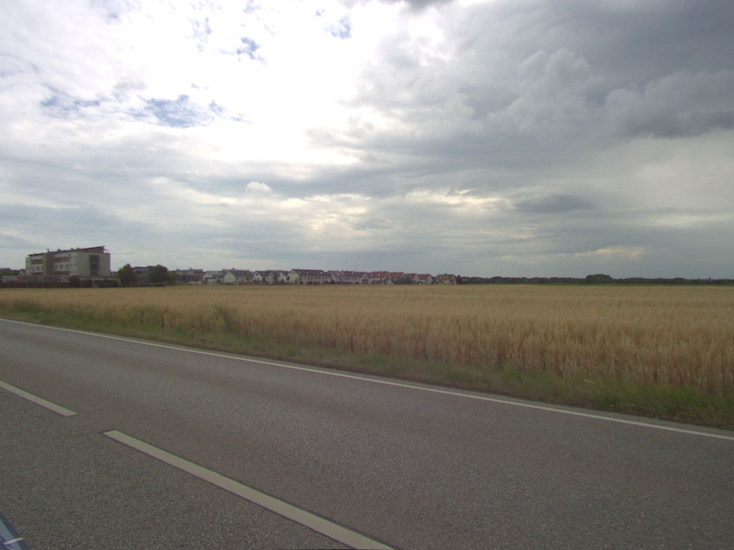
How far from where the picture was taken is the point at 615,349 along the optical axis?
7.55 metres

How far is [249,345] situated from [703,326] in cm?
890

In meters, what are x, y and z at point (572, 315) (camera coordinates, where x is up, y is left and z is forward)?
(-0.87, -4.52, 10.41)

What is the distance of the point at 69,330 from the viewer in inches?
607

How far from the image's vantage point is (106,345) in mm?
11493

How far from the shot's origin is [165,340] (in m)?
12.0

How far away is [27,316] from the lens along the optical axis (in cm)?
2058

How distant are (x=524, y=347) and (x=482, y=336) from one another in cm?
111

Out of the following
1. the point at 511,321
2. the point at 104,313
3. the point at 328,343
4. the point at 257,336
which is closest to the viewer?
the point at 511,321

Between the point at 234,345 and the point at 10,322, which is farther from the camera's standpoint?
the point at 10,322

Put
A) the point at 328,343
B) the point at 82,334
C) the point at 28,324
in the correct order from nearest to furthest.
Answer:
the point at 328,343 → the point at 82,334 → the point at 28,324

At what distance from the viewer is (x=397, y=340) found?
9507 millimetres

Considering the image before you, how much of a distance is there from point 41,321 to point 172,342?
1040 centimetres

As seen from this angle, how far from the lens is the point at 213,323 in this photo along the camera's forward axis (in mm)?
12650

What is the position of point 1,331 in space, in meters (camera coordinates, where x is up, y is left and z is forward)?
(-1.88, 12.55, 14.97)

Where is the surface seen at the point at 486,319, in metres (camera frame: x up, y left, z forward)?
(-0.93, -2.56, 10.10)

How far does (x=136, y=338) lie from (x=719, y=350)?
1308 cm

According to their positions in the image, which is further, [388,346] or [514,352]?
[388,346]

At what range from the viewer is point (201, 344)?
11.3 metres

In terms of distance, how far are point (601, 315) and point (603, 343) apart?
2684 mm

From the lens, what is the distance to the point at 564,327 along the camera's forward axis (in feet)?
27.8

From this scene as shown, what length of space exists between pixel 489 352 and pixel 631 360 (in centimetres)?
211

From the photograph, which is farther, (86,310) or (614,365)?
(86,310)
